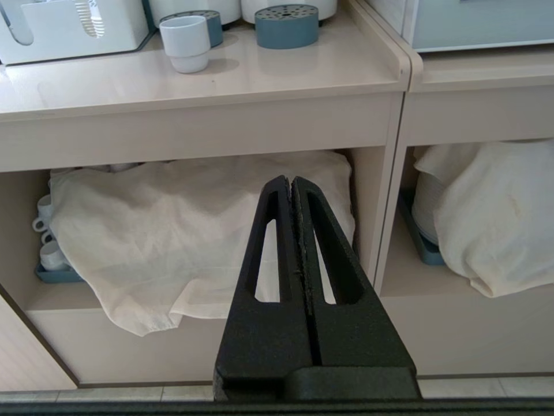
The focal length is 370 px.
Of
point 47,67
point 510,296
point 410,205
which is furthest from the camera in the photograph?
point 410,205

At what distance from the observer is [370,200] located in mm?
726

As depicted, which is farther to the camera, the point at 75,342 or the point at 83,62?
the point at 75,342

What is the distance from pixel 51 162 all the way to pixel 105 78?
0.168 m

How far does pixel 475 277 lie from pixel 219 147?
643 millimetres

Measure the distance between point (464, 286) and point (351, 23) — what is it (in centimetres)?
61.9

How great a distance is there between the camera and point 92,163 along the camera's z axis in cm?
60.4

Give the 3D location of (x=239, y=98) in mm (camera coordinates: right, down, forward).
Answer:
(-55, -156, 534)

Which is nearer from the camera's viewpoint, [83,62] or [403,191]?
[83,62]

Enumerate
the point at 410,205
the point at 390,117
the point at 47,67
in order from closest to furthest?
1. the point at 390,117
2. the point at 47,67
3. the point at 410,205

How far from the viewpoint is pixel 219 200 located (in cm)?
81.4

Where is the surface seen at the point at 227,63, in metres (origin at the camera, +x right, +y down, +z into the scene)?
(-0.085, -0.248, 0.640)

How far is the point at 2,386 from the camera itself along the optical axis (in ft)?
3.470

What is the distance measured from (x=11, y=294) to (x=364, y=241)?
79.4cm

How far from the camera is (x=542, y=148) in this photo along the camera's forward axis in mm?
728

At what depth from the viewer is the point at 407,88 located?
531 mm

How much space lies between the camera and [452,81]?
20.75 inches

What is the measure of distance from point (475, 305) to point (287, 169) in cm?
52.6

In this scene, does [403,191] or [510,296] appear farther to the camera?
[403,191]

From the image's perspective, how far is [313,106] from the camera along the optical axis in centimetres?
54.7

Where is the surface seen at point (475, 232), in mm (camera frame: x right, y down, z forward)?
(427, 53, 827)

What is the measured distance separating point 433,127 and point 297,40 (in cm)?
28.2

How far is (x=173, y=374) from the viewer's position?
1048 mm
